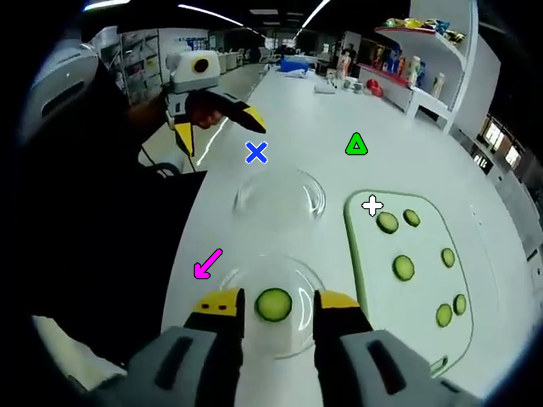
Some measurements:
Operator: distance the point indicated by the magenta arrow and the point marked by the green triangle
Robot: 0.38 m
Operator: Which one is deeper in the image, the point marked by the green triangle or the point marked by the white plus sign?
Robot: The point marked by the green triangle
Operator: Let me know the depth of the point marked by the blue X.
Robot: 0.30 m
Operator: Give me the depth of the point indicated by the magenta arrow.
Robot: 0.16 m
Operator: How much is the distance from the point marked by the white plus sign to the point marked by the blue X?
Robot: 0.21 m
